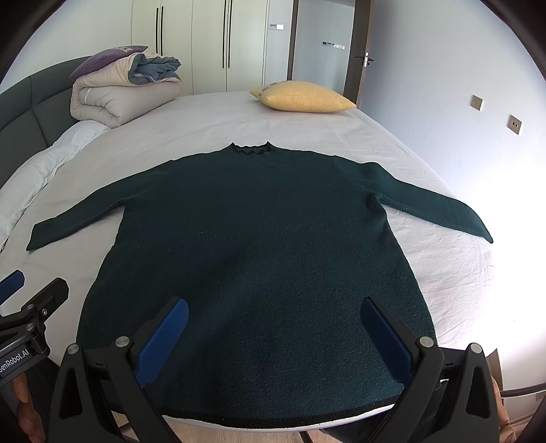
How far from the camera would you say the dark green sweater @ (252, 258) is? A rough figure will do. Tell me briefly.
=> Maybe 251 millimetres.
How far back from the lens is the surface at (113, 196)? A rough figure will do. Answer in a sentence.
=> It's roughly 331 millimetres from the lens.
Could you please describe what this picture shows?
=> The picture shows a dark long-sleeved top laid out on a bed with pale bedding in a bedroom, with black gripper parts visible in the foreground and pillows, folded bedding and cupboards in the background.
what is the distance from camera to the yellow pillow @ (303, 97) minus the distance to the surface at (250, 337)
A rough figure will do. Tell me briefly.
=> About 495 millimetres.
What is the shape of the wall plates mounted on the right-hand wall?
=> Roughly square.
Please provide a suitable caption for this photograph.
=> A long-sleeved garment is spread out flat on a bed.
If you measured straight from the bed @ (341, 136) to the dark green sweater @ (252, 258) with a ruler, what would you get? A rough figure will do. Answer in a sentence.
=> That's roughly 538 millimetres.
